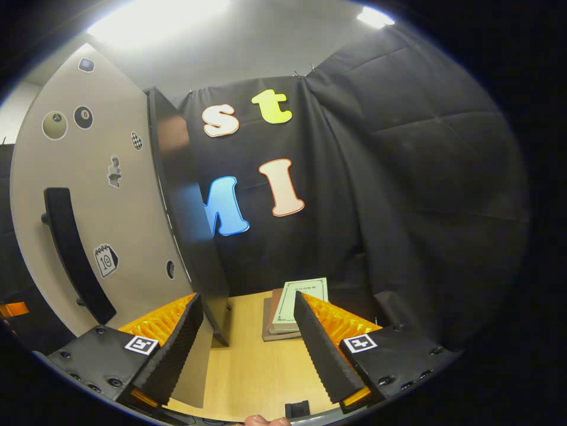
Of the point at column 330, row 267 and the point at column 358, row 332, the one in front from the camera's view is the point at column 358, row 332.
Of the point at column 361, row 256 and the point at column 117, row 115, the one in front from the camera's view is the point at column 117, row 115.
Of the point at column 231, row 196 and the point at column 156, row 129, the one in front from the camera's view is the point at column 156, row 129.
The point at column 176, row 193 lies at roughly 16.6 inches from the camera.
